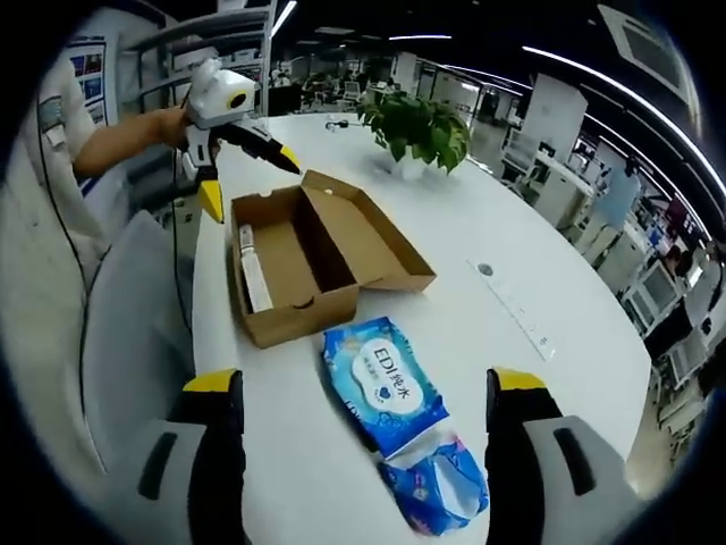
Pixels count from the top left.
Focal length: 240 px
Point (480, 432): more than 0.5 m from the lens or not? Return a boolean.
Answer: false
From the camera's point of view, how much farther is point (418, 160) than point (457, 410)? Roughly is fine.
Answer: 0.44 m
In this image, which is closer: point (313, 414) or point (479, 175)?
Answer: point (313, 414)
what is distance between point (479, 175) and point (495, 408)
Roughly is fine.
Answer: 1.10 m
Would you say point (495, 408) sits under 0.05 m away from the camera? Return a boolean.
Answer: false
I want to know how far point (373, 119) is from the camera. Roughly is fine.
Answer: 0.65 m
